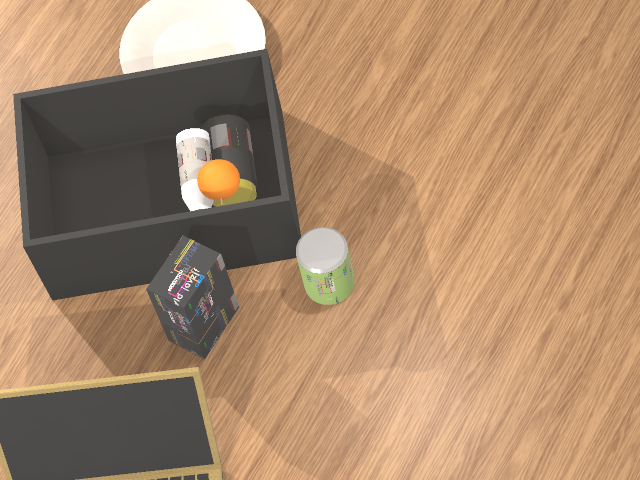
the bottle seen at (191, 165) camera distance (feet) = 8.7
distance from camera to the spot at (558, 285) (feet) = 8.6
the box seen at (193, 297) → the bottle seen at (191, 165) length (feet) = 0.8
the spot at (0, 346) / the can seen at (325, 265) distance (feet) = 1.7
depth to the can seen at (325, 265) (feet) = 8.4
